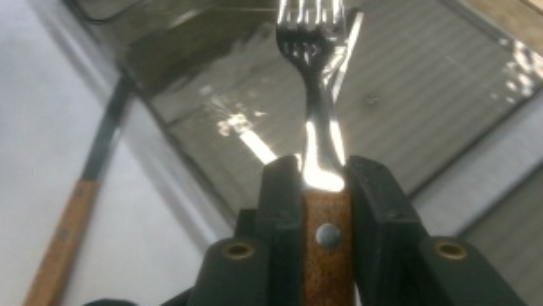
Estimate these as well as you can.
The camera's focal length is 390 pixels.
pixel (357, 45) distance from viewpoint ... 30 centimetres
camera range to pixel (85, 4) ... 33 centimetres
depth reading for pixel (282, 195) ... 8 centimetres
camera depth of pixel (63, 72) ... 30 centimetres
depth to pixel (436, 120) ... 26 centimetres
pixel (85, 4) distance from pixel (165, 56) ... 16 centimetres
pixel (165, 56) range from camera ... 23 centimetres
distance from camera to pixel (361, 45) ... 30 centimetres
